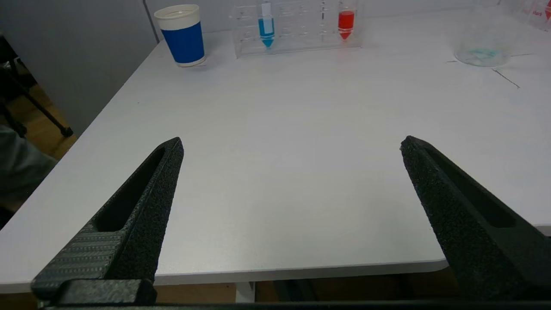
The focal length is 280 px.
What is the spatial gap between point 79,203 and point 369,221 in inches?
11.37

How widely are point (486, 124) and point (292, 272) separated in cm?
28.3

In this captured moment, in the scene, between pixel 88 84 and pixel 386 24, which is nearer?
pixel 386 24

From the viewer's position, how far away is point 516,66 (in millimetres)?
407

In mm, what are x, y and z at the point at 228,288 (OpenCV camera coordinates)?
(-38, 118, 241)

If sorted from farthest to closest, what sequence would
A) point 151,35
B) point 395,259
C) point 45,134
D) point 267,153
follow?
point 45,134
point 151,35
point 267,153
point 395,259

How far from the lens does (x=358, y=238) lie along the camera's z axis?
0.23 metres

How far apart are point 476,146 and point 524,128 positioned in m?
0.07

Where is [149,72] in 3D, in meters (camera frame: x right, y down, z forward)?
(-0.238, -0.154, 0.531)

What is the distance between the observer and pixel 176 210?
268 millimetres

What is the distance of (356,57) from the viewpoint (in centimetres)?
48.4

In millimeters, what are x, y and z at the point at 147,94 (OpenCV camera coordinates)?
(-211, -99, 463)

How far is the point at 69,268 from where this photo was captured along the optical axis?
0.209ft

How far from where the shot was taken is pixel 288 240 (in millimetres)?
232

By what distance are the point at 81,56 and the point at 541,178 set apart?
964 millimetres

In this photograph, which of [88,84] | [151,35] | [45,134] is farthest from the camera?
[45,134]

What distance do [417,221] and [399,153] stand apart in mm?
86

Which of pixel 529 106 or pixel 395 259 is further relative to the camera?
pixel 529 106

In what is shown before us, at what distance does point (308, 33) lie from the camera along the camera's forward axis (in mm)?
531

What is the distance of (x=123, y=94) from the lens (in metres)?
0.47

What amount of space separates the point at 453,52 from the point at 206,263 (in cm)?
50.3

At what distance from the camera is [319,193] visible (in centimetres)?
26.6

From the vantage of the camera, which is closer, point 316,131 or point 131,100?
point 316,131
